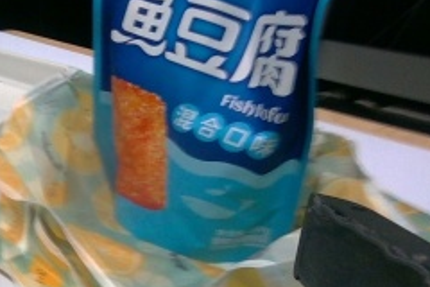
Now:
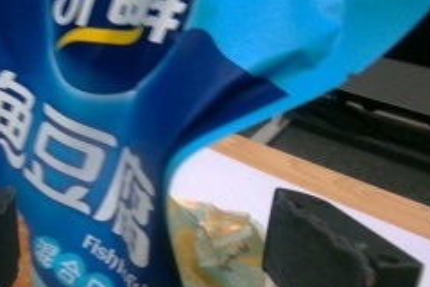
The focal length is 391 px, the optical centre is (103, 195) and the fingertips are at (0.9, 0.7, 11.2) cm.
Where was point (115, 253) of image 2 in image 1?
[252, 103]
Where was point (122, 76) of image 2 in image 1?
out of view
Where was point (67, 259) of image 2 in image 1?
[206, 118]
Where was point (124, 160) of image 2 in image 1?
[260, 25]
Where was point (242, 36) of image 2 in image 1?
out of view
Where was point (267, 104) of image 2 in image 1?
out of view
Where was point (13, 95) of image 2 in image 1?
[149, 1]
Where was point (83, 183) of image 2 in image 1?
[221, 53]
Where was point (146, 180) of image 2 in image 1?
[296, 17]
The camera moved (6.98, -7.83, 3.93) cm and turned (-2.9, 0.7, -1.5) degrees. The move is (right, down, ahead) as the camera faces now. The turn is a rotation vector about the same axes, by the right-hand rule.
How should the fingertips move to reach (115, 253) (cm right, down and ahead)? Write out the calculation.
In image 1: (252, 103)
Lens distortion: small
With the camera's turn undone = (252, 103) rotated by (2.9, -0.7, 1.5) degrees = (251, 86)
Parallax in y = 86 - 253 = -167 px
Pixels from centre = 86 - 195 = -109 px
Depth = (focal length × move down - pixels from centre × move ahead) / parallax = (391 × (-7.83) - (-109) × 3.93) / (-167) = (-3061.53 - (-428.37)) / (-167) = -2633.16 / (-167) = 15.8 cm
Right of the camera = (x - centre x) × depth / focal length = (115 - 103) × 15.8 / 391 = 0.5 cm
Down from the camera = (y - centre y) × depth / focal length = (253 - 195) × 15.8 / 391 = 2.3 cm
Offset = (right, down, depth) - fingertips = (0.5, 2.3, 15.8) - (0.9, 0.7, 11.2) = (-0.4, 1.6, 4.6) cm
Would closing now pinch that exact spot? no
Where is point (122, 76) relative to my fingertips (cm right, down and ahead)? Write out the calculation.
In image 1: out of view, so can't triangulate
Depth by eye ≈ 14.4 cm
Right of the camera = (x - centre x) × depth / focal length = (122 - 103) × 14.4 / 391 = 0.7 cm
Down from the camera = (y - centre y) × depth / focal length = (76 - 195) × 14.4 / 391 = -4.4 cm
Offset = (right, down, depth) - fingertips = (0.7, -4.4, 14.4) - (0.9, 0.7, 11.2) = (-0.2, -5.1, 3.2) cm
Would closing now pinch that exact spot? no
